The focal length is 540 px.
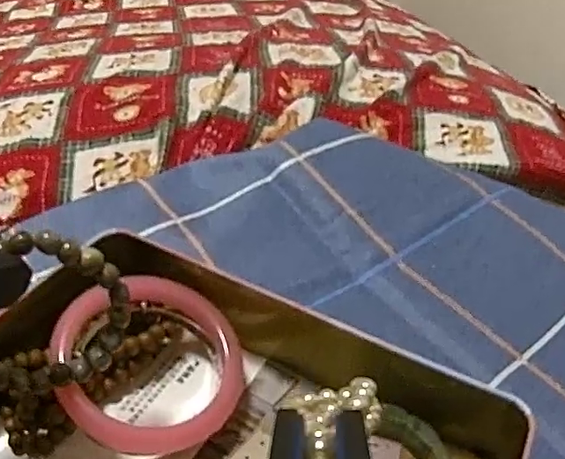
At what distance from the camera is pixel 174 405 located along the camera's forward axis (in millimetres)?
220

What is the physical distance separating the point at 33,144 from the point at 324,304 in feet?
0.890

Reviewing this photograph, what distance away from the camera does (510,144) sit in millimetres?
467

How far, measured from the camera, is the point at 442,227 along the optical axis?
32.3 centimetres

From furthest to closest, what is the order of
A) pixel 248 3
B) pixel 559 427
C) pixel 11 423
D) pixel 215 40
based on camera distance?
pixel 248 3, pixel 215 40, pixel 559 427, pixel 11 423

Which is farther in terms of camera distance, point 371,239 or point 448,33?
point 448,33

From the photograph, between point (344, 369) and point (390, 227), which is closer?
point (344, 369)

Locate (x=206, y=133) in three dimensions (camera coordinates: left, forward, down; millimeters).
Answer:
(59, 410, -75)

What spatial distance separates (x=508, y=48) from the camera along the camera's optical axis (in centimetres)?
171.7

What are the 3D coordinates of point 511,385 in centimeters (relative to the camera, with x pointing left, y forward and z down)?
(-11.1, 23.8, 7.4)

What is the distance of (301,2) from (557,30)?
1.072m

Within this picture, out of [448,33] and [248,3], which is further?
[448,33]

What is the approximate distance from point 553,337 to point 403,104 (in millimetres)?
280

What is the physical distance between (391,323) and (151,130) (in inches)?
9.84

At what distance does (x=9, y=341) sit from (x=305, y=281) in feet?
0.510

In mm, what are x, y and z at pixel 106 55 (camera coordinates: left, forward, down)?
(189, 540, -190)

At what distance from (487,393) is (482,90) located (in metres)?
0.452

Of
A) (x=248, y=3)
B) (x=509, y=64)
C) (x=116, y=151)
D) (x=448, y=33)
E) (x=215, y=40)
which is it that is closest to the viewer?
(x=116, y=151)

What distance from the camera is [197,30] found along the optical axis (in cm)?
67.2

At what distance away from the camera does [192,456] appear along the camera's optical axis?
7.90 inches

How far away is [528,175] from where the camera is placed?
44.2 cm

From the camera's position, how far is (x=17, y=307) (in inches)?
7.94

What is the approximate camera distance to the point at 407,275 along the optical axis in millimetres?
296
